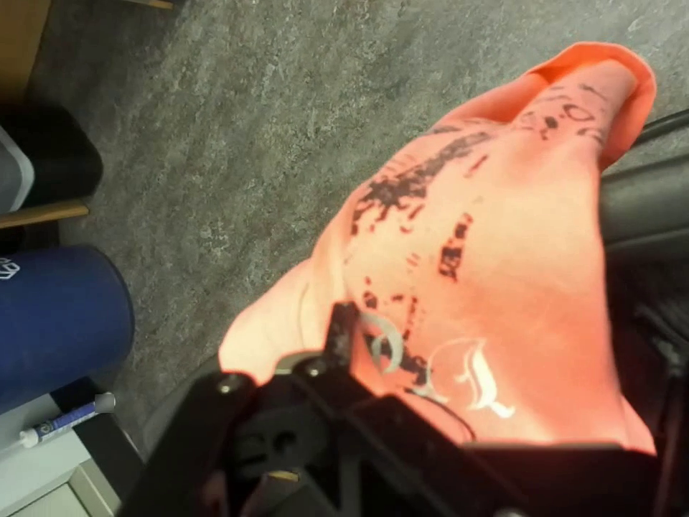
Prompt: Say how far the spot at pixel (x=30, y=436) is from the spot at pixel (x=495, y=497). Use metres. Round it.
Response: 2.3 m

Prompt: Say how far the spot at pixel (x=512, y=48) is from the sweatshirt at (x=523, y=287). Use metres. Round it.
Response: 1.0 m

Prompt: Say how far the spot at pixel (x=286, y=261) is from the spot at pixel (x=257, y=95). Use metres. Round it.
Response: 0.5 m

